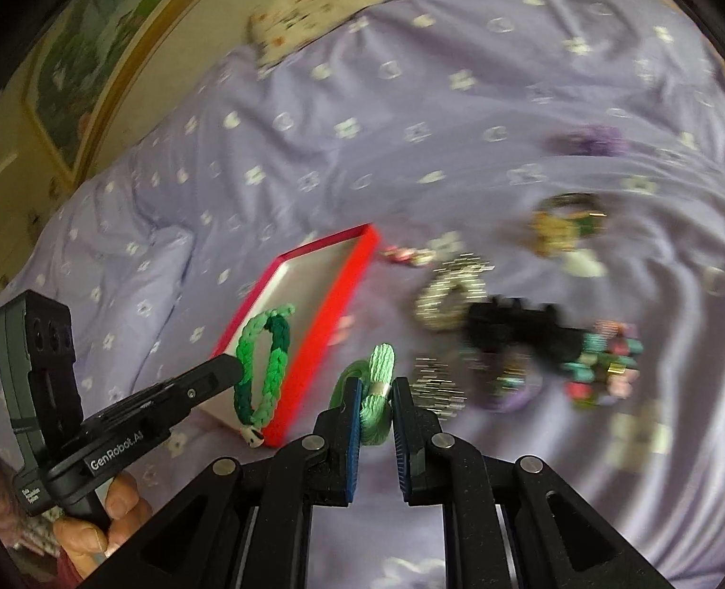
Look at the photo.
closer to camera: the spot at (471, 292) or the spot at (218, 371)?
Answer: In the comparison between the spot at (471, 292) and the spot at (218, 371), the closer to the camera is the spot at (218, 371).
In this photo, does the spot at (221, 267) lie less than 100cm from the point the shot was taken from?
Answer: yes
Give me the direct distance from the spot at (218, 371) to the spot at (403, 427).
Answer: A string stretched from the spot at (218, 371) to the spot at (403, 427) would measure 12.2cm.
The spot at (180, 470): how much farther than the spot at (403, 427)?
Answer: The distance from the camera to the spot at (180, 470) exceeds that to the spot at (403, 427) by 17.6cm.
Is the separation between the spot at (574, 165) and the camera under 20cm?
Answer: no
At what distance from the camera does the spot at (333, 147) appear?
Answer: In camera coordinates, the spot at (333, 147) has a depth of 53.6cm.
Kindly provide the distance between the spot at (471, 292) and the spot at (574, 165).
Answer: From the spot at (471, 292) to the spot at (574, 165) it is 23.1cm.
